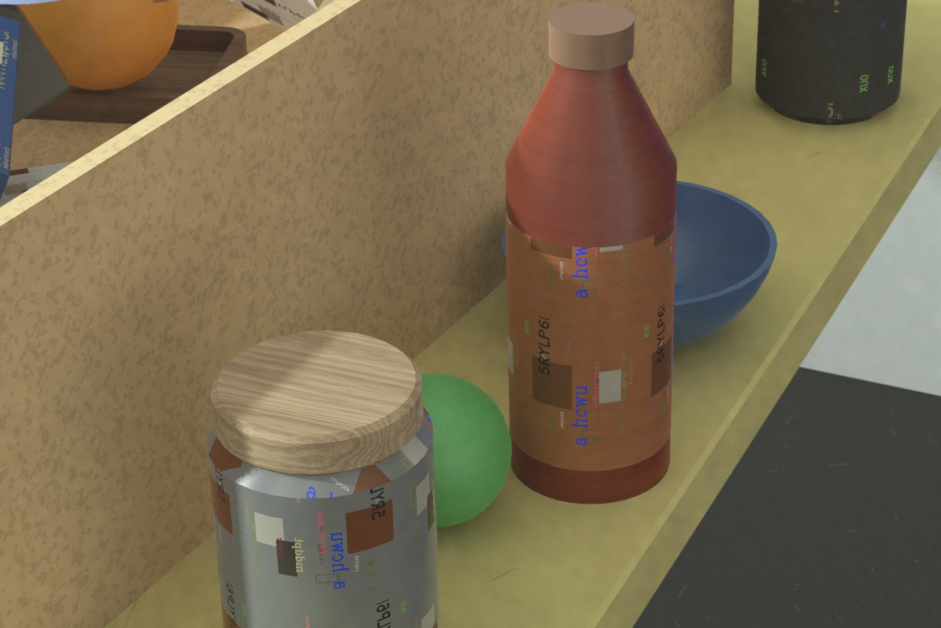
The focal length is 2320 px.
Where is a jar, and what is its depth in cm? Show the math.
Pixel: (323, 486)
Endpoints: (210, 485), (434, 477)
Span in pixels = √((434 - 210)² + (485 - 477)²) = 224 px
True span ≈ 7.1 cm
Depth = focal length · true span / span in pixels = 2320 · 7.1 / 224 = 73.5 cm
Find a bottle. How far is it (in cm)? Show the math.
Pixel: (590, 271)
Endpoints: (506, 253), (674, 253)
Span in pixels = 674 - 506 = 168 px
True span ≈ 6.1 cm
Depth = focal length · true span / span in pixels = 2320 · 6.1 / 168 = 84.2 cm
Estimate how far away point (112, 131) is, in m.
1.16
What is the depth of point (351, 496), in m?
0.71
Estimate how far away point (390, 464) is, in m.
0.72
